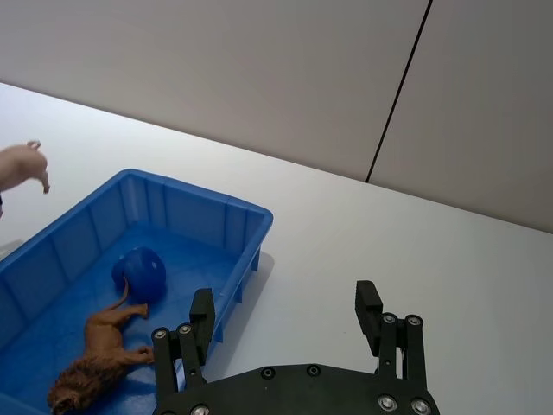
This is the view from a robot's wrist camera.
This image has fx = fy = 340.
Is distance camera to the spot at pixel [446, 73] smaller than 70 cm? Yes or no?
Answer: yes
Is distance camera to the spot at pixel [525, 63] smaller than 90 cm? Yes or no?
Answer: yes
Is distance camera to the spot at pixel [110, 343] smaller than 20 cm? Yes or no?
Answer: no
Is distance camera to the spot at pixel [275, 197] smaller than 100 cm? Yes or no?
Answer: yes
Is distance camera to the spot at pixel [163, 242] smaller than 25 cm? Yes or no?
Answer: no
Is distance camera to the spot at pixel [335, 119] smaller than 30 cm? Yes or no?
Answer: no
